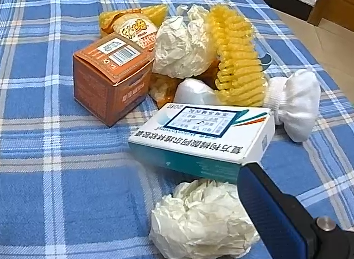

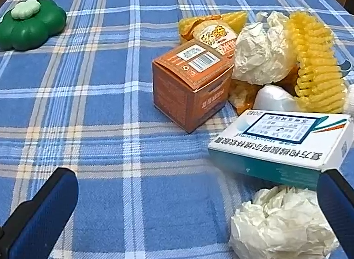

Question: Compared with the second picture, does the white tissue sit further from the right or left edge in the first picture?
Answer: Right.

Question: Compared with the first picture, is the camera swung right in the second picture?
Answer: No.

